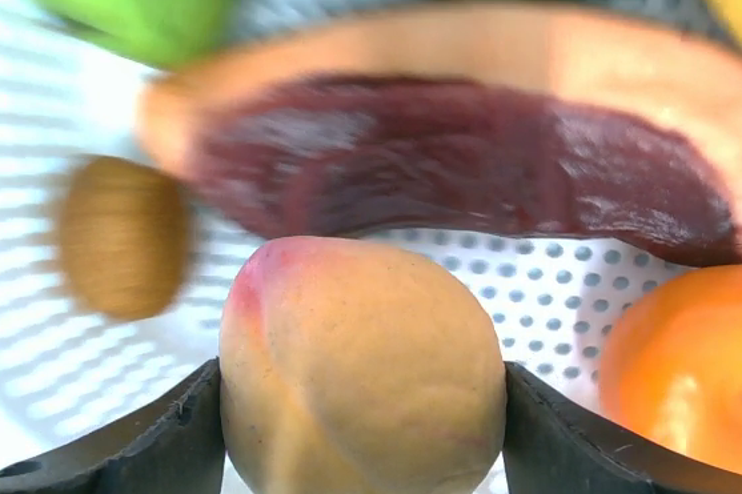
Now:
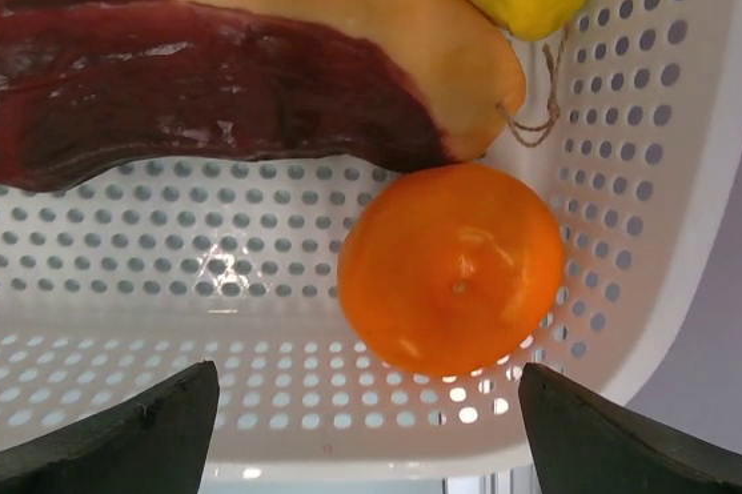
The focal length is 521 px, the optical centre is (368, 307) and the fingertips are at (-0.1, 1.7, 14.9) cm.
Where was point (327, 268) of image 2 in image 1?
[567, 348]
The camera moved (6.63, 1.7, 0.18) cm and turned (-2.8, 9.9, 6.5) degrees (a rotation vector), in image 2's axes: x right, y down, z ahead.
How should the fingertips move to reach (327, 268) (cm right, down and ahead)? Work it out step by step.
Same point in image 1: (567, 348)
Lens distortion: small
Corrected for the turn = (567, 348) rotated by (2.8, -9.9, -6.5) degrees = (471, 304)
Parallax in x = 471 - 327 = 144 px
Pixels from centre = 471 - 368 = 103 px
Depth = (focal length · move right - pixels from centre · move ahead) / parallax = (521 · 6.63 - 103 · 0.18) / 144 = (3454.23 - 18.54) / 144 = 3435.69 / 144 = 23.9 cm
Right of the camera = (x - centre x) · depth / focal length = (327 - 368) · 23.9 / 521 = -1.9 cm
Down from the camera = (y - centre y) · depth / focal length = (268 - 307) · 23.9 / 521 = -1.8 cm
Offset = (right, down, depth) - fingertips = (-1.9, -1.8, 23.9) - (-0.1, 1.7, 14.9) = (-1.8, -3.5, 9.0) cm
Is that point where the fingertips would close? no
